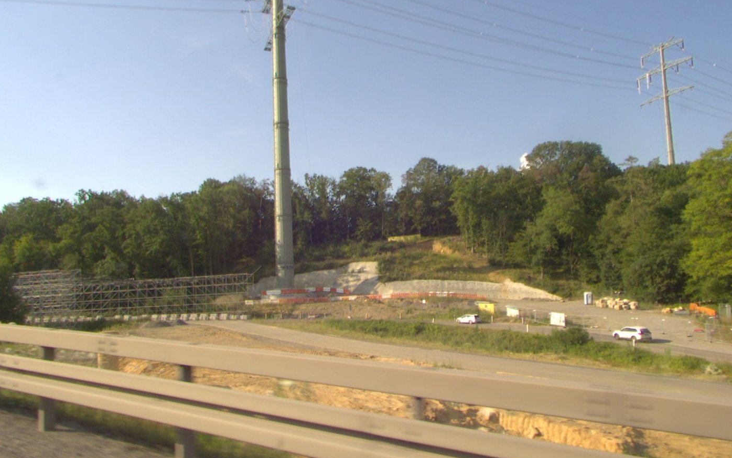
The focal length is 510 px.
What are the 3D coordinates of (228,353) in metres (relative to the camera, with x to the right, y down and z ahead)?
(-13.44, 11.72, 49.45)

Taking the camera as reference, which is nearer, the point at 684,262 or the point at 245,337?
the point at 245,337

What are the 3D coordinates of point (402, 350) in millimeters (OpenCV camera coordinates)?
(3888, 12718, 55611)

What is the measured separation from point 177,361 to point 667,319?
67923mm

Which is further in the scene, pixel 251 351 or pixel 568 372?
pixel 251 351

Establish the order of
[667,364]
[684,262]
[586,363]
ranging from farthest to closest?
[684,262] > [586,363] > [667,364]

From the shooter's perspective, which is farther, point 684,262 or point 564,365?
point 684,262

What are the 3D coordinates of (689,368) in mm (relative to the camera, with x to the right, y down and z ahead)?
(27559, 11481, 43921)

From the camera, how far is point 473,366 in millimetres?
45425

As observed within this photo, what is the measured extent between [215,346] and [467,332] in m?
39.2

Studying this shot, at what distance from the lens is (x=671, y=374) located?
142 ft

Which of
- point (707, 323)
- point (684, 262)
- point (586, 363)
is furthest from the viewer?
point (684, 262)

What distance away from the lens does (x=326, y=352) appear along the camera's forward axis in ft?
171

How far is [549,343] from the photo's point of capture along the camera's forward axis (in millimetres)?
62585

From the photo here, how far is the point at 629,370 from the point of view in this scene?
43727 mm

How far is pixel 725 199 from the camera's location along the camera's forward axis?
6440cm

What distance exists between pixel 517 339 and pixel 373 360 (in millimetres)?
27001

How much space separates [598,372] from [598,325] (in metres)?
38.1

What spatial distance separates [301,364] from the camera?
44180 mm

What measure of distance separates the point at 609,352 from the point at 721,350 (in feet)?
36.7

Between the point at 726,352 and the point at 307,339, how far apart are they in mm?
46374

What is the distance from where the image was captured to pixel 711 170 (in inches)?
2628

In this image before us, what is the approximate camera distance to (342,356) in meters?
51.1
